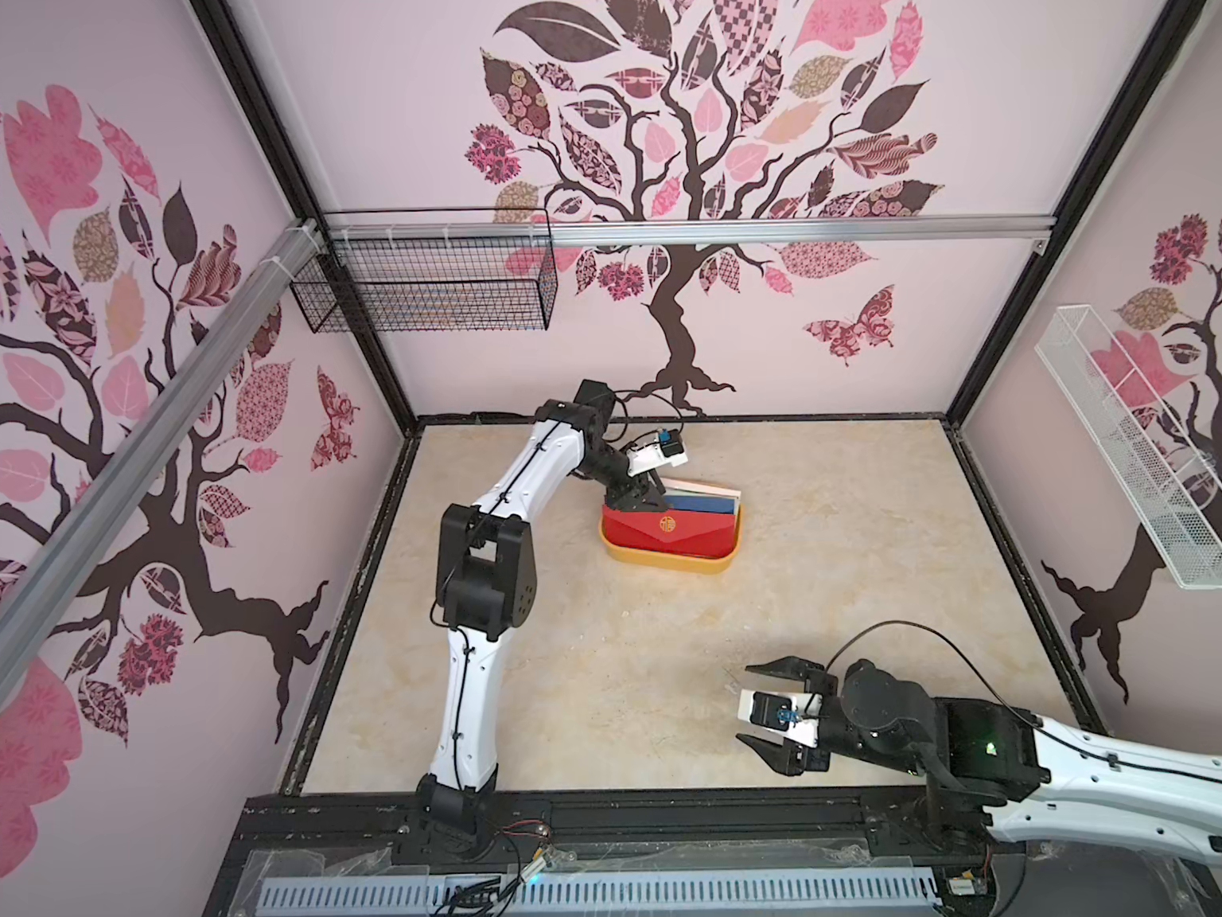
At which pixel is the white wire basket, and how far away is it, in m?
(1175, 503), 0.760 m
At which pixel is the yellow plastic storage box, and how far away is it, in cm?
(630, 555), 96.4 cm
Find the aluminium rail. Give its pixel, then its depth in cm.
(31, 614), 48.6 cm
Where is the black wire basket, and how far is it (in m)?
(339, 290), 1.001 m
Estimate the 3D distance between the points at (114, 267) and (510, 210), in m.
0.526
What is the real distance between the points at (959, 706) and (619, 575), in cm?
57.2
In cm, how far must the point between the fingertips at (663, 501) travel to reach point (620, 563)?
14.1
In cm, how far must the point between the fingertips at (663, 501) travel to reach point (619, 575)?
15.9
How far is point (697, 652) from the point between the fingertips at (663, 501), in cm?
24.6
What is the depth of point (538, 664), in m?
0.907
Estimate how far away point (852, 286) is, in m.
1.050
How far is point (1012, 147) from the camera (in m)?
0.876
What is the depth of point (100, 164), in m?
0.585
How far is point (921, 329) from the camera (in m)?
1.125
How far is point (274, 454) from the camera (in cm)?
85.6
